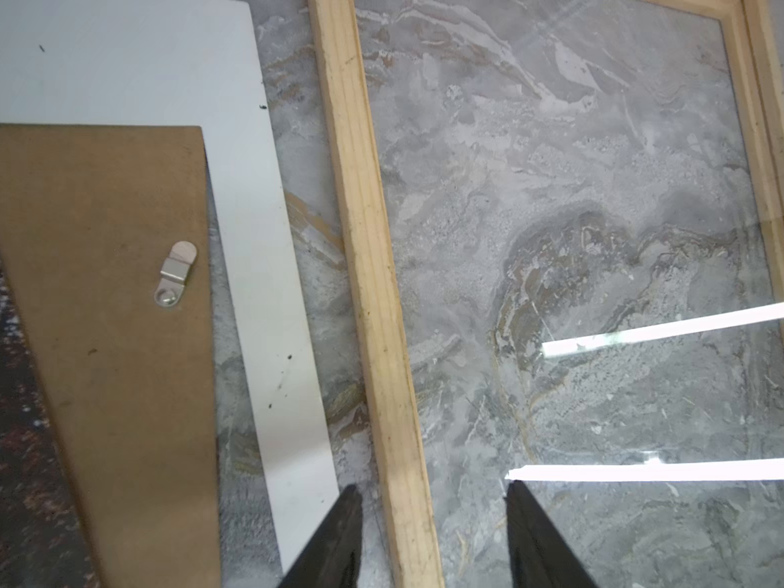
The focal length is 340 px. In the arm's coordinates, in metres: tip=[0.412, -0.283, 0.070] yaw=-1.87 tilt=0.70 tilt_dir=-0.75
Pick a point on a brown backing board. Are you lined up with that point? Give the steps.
Brown backing board: at (118, 338)
Where the gripper would land, going straight down: (396, 465)
Error right in the image ≈ -0.094 m
Error up in the image ≈ 0.044 m
Image right, in the arm's axes = (cos(yaw), sin(yaw)) = (cos(-1.87), sin(-1.87)) = (-0.295, -0.956)
Image up, in the arm's axes = (-sin(yaw), cos(yaw)) = (0.956, -0.295)
Move = error right × image right + error up × image up = -0.094 × (-0.295, -0.956) + 0.044 × (0.956, -0.295) = (0.070, 0.077) m
Goal = tip + move = (0.412, -0.283) + (0.070, 0.077) = (0.482, -0.206) m
Distance to move = √(0.070² + 0.077²) = 0.104 m
Lined up (within 0.02 m)? 0.104 ≥ 0.02, so no
